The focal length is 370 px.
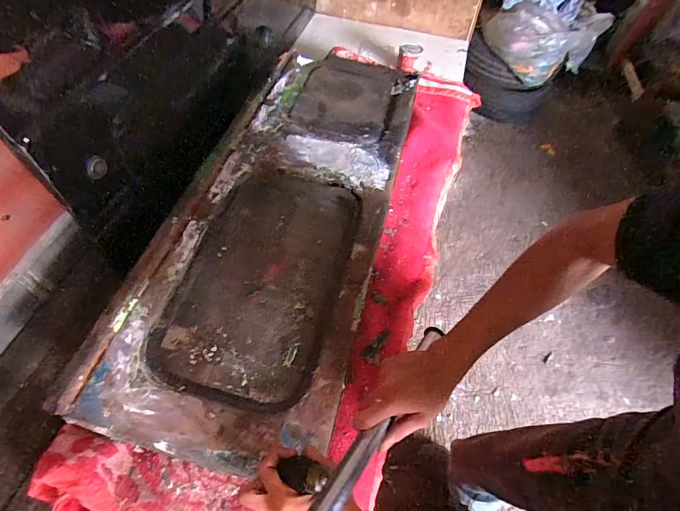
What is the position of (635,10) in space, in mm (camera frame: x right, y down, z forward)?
(1408, -1162, 1766)

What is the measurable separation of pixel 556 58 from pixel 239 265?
185.2 cm

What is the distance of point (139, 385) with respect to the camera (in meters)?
0.528

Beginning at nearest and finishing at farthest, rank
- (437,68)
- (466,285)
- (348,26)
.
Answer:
(437,68)
(348,26)
(466,285)

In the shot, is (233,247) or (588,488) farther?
(233,247)

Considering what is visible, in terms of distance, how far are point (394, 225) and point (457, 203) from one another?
3.411 feet

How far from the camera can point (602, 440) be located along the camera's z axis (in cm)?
51.5

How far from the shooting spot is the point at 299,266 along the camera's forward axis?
26.75 inches

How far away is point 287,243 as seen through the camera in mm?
713

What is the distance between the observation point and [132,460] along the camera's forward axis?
1.758 ft

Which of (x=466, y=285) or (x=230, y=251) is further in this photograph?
(x=466, y=285)

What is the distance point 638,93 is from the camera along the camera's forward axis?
1.893 m

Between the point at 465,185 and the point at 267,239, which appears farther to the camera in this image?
the point at 465,185

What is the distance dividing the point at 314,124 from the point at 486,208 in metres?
1.140

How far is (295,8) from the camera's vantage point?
4.163 feet

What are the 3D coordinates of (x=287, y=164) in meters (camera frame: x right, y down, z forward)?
(-0.111, -0.193, 0.792)

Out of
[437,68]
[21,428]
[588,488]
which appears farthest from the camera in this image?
[437,68]

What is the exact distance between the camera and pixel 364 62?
1066 mm

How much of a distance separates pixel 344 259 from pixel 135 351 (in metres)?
0.366

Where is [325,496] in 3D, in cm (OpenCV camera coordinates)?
(-1.4, 22.6, 34.9)

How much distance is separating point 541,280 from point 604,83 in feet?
6.688

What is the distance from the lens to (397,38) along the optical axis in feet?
3.929

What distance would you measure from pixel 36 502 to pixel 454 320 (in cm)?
125.4
